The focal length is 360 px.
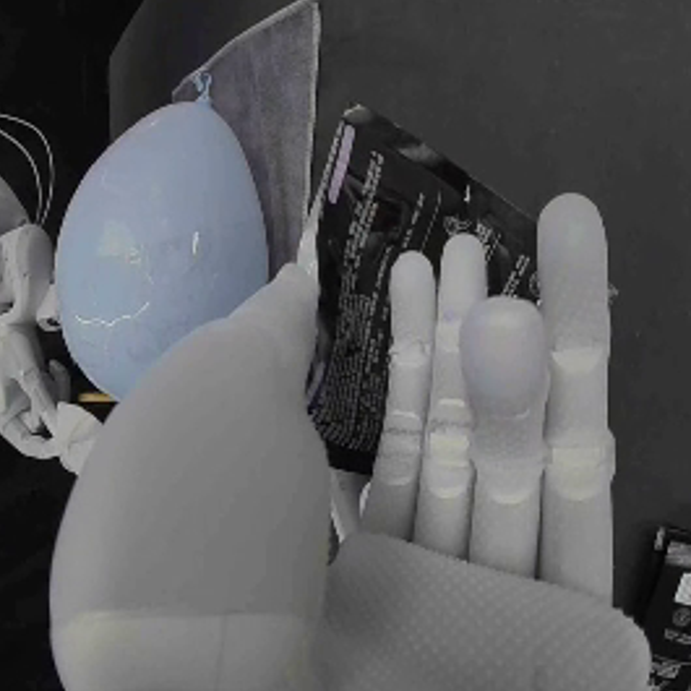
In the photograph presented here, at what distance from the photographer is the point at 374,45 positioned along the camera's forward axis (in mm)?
213

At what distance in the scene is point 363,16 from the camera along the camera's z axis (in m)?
0.21

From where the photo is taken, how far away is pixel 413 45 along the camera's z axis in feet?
0.64

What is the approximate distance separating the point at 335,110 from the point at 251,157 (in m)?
0.11

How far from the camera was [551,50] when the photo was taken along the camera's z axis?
0.14m

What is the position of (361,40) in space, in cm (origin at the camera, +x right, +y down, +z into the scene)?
(1.1, -17.4, 21.9)

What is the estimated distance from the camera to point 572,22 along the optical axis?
0.439 ft

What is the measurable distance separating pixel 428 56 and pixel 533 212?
102 millimetres

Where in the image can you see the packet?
[382,264]

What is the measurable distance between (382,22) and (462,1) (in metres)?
0.06

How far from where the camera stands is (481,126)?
0.18 m

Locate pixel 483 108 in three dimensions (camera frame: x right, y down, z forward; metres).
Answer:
(0.078, -0.108, 0.176)

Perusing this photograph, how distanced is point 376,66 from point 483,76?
0.08 m

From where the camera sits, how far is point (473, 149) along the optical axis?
186mm

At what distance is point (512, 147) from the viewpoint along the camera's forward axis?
0.560ft
